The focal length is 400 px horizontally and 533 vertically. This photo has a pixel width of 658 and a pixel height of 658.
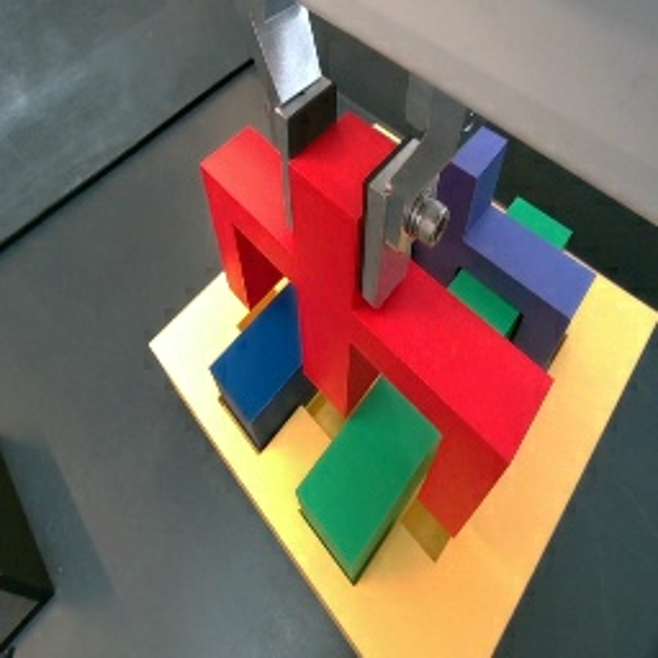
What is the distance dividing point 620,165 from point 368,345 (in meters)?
0.096

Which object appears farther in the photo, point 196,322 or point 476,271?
point 196,322

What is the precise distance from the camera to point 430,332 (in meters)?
0.142

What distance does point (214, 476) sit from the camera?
0.278 metres

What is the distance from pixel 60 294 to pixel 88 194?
3.94 inches

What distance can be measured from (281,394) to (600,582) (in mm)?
206

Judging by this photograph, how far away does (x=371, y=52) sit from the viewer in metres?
0.400

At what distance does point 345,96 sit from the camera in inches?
17.91

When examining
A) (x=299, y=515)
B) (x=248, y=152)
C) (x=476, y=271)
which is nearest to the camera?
(x=248, y=152)

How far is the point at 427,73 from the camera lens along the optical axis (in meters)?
0.077

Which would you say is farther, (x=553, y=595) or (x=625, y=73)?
(x=553, y=595)

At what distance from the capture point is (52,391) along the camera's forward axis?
317mm

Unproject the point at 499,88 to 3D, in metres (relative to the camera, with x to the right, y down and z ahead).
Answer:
(0.031, -0.031, 0.068)

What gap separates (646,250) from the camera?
0.981ft

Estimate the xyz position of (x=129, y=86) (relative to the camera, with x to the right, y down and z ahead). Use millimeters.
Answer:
(-209, -198, 433)

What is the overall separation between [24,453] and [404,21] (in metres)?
0.344

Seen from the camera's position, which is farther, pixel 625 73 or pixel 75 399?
pixel 75 399

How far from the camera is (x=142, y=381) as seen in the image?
0.315m

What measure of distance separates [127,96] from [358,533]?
42.7cm

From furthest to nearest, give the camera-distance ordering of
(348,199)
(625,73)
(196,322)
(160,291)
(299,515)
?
(160,291)
(196,322)
(299,515)
(348,199)
(625,73)

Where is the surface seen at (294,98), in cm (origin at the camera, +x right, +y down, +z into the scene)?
(-0.9, -5.5, 12.8)

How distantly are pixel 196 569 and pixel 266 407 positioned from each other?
108 millimetres

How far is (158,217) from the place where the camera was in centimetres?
39.3
